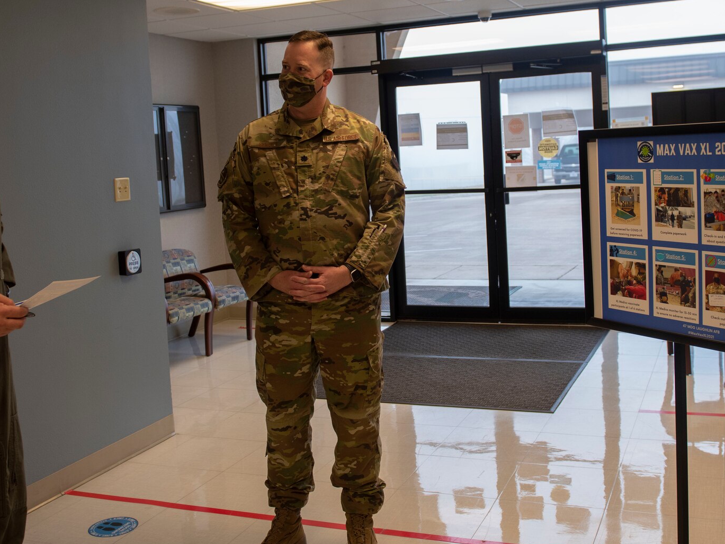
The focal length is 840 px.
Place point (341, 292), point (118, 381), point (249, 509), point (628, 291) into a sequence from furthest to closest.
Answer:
1. point (118, 381)
2. point (249, 509)
3. point (341, 292)
4. point (628, 291)

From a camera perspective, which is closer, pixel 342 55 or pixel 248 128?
pixel 248 128

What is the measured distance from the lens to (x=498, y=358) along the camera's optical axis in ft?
20.1

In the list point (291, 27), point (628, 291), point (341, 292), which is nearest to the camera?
point (628, 291)

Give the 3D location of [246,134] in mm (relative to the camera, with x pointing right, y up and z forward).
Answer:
(-405, 480, 2912)

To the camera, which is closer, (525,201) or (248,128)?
(248,128)

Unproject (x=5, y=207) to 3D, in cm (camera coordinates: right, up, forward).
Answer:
(-152, 27, 350)

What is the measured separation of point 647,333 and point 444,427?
8.20 ft

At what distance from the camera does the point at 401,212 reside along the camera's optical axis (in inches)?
115

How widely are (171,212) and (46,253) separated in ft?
11.2

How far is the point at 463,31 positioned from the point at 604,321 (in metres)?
5.40

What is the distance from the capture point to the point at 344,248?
284cm

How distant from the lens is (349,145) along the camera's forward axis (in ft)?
9.37

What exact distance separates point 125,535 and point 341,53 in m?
5.30

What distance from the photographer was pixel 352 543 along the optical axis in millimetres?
2969

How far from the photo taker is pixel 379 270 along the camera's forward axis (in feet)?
9.21

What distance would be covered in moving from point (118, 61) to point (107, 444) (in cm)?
195

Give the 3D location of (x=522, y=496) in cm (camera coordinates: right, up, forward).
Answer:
(67, -94, 359)

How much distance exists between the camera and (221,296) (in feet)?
22.0

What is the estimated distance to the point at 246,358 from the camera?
21.3 ft

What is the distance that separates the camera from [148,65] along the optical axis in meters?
4.48

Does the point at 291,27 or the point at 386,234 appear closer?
the point at 386,234

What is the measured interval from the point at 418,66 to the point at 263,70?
1496mm
